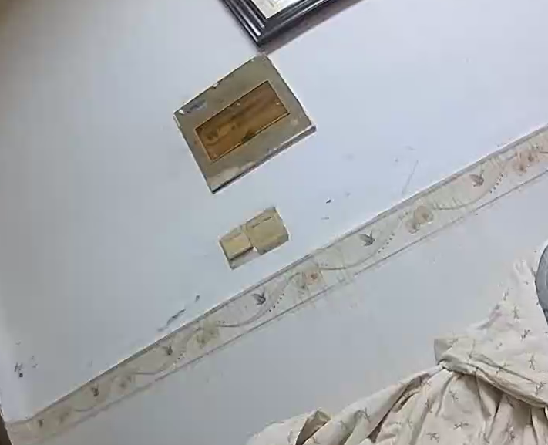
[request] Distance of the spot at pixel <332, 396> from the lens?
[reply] About 102.7 cm.
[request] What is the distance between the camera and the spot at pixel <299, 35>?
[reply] About 125.4 cm.
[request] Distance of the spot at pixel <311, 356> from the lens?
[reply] About 106.5 cm.
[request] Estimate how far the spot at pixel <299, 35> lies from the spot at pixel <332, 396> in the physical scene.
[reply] About 94.8 cm.
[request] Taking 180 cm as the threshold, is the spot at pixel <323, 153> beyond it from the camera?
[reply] No.
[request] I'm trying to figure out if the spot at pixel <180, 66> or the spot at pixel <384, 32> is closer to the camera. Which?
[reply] The spot at pixel <384, 32>.
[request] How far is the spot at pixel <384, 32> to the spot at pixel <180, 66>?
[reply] About 60.1 cm.
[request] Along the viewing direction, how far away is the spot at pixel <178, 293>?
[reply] About 122.8 cm.
